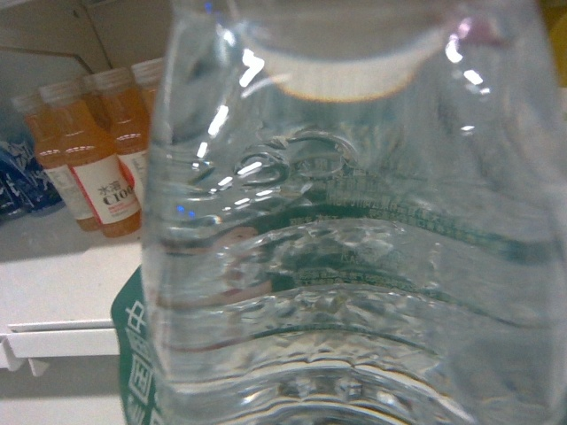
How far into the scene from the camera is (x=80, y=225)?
0.52 m

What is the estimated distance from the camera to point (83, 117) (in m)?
0.42

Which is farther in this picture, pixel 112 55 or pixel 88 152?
pixel 112 55

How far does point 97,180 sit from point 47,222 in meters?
0.24

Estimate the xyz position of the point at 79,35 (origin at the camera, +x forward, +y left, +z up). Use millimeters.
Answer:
(490, 295, 259)

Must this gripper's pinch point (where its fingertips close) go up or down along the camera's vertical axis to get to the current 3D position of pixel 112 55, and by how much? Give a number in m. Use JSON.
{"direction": "up", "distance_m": 0.277}

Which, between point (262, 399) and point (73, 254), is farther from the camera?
point (73, 254)

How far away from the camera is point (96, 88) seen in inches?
16.08

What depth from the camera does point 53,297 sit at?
377mm

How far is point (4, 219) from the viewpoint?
2.073ft

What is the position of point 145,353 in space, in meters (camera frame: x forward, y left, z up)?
(0.116, 0.047, -0.044)

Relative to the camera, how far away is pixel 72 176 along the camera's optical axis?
47.0 cm

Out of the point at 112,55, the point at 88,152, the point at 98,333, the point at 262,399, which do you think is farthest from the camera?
the point at 112,55

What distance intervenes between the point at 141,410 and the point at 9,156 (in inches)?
24.79

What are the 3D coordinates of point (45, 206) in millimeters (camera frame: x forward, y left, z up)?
(613, 427, 24)

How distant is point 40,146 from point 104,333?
0.29 m

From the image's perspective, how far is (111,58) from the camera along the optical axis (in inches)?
21.25

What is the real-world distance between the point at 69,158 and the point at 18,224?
299 millimetres

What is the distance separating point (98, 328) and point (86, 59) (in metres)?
0.39

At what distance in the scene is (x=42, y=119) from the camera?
44.4cm

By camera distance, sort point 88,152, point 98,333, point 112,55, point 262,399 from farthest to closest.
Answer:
point 112,55 → point 88,152 → point 98,333 → point 262,399

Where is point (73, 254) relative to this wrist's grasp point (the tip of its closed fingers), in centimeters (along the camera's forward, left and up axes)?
(36.8, 29.7, -2.2)

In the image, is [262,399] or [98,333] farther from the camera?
[98,333]

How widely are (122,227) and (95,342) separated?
6.87 inches

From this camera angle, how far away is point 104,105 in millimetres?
416

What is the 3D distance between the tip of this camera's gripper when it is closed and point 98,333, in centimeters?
30.0
